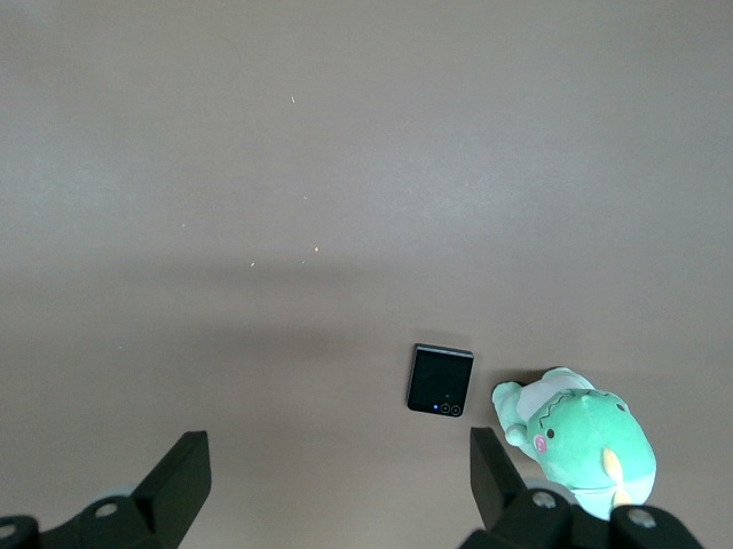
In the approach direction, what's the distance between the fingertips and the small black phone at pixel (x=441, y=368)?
Something like 0.366 metres.
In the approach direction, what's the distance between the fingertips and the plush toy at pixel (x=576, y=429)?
Something like 0.211 metres.
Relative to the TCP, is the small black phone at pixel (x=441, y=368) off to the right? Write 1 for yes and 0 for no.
1
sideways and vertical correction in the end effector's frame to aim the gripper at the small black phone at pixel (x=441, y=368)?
Move the gripper 0.102 metres right and 0.096 metres down.
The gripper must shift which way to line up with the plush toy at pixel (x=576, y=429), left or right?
Right, judging by the image.
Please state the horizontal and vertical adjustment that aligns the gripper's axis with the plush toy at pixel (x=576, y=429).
To center the plush toy at pixel (x=576, y=429) on the tool axis, the gripper moves 0.195 metres right and 0.100 metres down.
